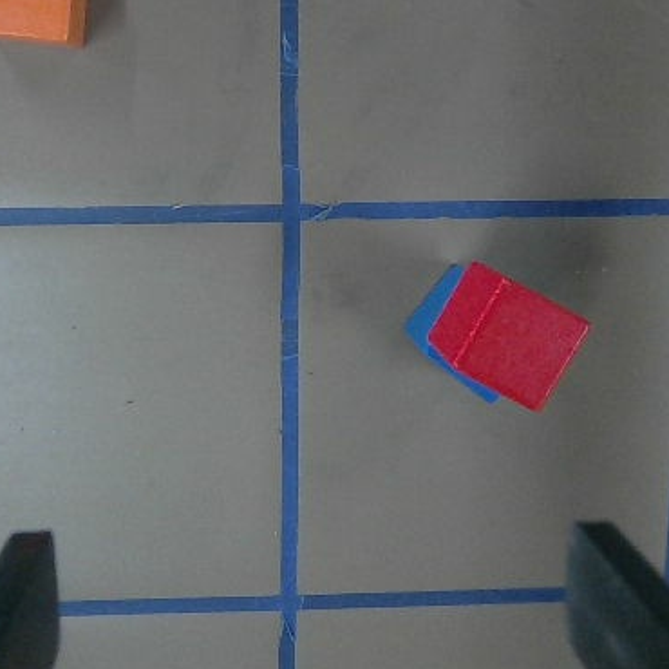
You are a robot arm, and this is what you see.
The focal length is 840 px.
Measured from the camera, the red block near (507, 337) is 40 centimeters away.
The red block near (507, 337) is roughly 6 centimeters across.
